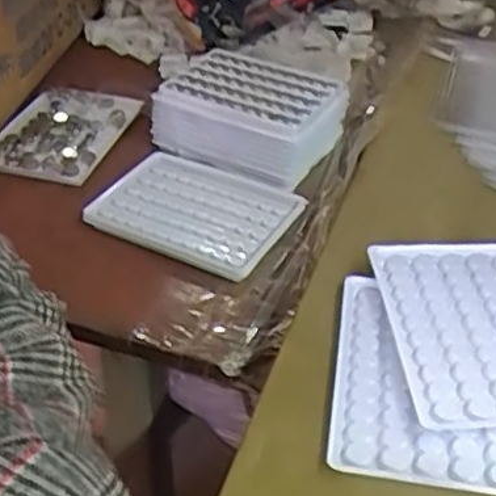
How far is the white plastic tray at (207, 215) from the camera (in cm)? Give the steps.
Edges: (83, 221), (305, 199)
Actual size ≈ 15.8 cm
Apparent size = √((305 - 83)² + (221 - 199)²) = 223 px
Focal length ≈ 790 px
Distance from the camera = focal length · actual size / apparent size = 790 · 15.8 / 223 = 56.0 cm
